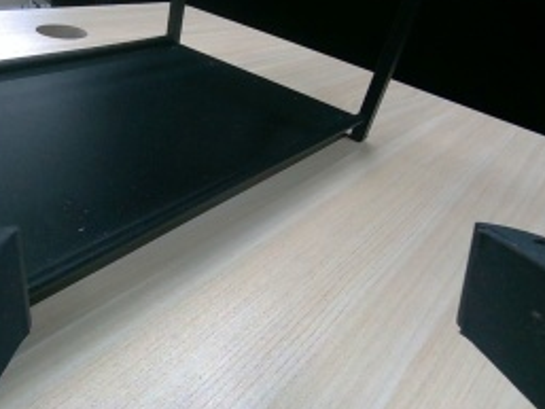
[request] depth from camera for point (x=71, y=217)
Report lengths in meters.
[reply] 0.183m
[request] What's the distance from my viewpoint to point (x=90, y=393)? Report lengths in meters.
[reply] 0.137m
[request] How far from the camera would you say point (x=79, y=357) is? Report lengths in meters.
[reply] 0.146m
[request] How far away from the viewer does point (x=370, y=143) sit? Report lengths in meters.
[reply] 0.352m
